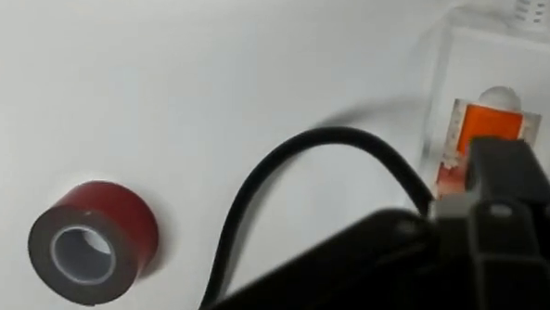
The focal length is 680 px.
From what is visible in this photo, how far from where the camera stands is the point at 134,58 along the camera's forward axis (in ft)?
1.02

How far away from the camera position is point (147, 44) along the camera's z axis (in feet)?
1.01

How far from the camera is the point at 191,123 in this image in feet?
1.04

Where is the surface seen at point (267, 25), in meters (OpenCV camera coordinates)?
(-0.003, -0.055, 0.292)

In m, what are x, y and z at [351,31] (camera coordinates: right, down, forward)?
(0.032, -0.053, 0.284)

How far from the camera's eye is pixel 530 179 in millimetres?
139

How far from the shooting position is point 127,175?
0.34 meters

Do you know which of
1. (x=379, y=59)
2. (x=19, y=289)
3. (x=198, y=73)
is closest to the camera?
(x=379, y=59)

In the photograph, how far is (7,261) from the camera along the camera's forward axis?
369 millimetres

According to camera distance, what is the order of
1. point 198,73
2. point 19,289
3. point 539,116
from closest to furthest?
1. point 539,116
2. point 198,73
3. point 19,289

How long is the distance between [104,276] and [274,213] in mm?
81

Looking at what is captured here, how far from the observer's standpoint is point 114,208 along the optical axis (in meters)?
0.32

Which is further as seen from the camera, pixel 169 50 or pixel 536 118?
pixel 169 50

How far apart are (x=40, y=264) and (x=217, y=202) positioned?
0.272 feet

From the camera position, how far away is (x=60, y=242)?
1.072ft

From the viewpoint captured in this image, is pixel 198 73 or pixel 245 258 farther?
pixel 245 258

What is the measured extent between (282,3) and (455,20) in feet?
0.24

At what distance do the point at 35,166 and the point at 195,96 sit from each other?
0.09m

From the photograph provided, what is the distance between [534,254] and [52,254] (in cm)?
26.6

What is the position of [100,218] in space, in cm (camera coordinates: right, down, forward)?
(-7.5, 2.7, 31.8)

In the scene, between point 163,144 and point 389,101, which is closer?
point 389,101

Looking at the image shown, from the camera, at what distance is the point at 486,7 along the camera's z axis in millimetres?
268
